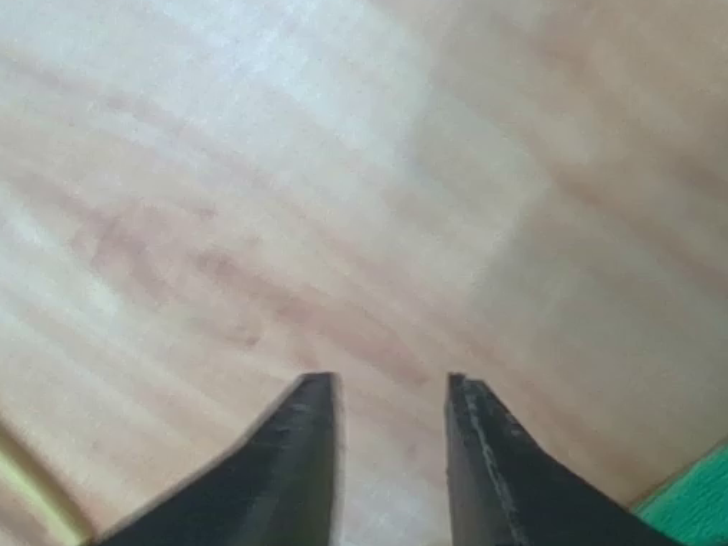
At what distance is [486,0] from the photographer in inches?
5.97

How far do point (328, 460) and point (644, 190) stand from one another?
71 mm

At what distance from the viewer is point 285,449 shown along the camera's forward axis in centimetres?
10.8

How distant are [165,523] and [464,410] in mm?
49

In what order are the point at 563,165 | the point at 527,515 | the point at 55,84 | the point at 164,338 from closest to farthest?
the point at 527,515
the point at 563,165
the point at 55,84
the point at 164,338

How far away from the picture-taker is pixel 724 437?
0.565 ft

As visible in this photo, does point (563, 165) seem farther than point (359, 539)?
No

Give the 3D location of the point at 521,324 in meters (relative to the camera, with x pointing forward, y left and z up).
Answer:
(0.177, -0.031, -0.010)

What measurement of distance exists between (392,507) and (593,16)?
0.386ft

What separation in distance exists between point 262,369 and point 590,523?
128mm

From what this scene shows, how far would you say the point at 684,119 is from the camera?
0.488 ft

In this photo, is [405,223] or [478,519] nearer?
[478,519]

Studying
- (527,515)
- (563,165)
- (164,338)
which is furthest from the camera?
(164,338)

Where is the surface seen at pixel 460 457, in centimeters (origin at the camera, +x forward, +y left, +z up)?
(12.2, -1.3, -2.4)

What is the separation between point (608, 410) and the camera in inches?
7.02

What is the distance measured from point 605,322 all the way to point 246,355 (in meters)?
0.079

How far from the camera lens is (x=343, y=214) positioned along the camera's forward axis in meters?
0.180

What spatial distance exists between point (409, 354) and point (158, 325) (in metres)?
0.059

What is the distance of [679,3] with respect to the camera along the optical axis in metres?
0.141

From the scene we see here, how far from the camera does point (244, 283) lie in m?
0.196

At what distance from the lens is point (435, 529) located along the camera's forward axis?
0.209 metres

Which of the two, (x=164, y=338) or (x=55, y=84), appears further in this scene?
(x=164, y=338)

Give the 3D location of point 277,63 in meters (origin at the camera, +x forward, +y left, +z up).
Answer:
(0.170, 0.015, 0.038)
